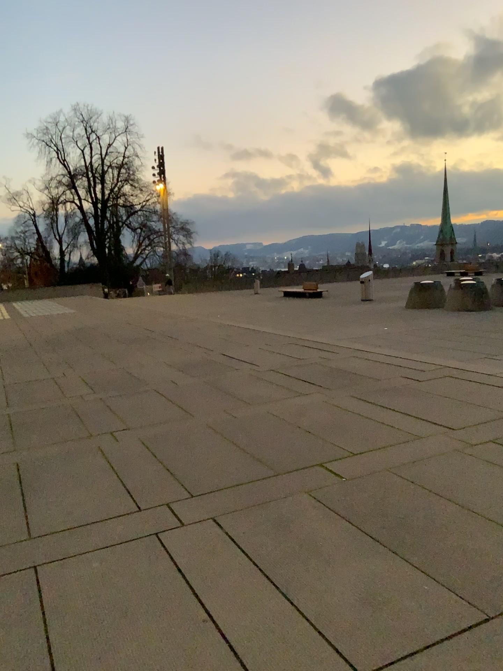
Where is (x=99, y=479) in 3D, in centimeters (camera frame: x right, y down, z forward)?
(-123, 123, 454)

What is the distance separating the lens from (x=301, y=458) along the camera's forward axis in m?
4.75

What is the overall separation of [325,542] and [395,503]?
71cm

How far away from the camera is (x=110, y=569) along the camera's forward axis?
10.6 feet

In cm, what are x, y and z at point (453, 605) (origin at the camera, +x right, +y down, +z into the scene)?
(99, 135, 271)

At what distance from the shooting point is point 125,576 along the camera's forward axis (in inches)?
123

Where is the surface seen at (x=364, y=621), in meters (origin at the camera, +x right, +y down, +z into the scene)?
(0.54, 1.38, 2.63)

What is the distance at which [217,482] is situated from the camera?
4.37m

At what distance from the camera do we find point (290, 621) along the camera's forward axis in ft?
8.75

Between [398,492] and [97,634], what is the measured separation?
2224 millimetres

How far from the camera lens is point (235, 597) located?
9.45 ft

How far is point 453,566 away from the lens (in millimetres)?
3025

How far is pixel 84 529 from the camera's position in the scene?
3721 mm

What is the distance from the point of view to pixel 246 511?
3.85m
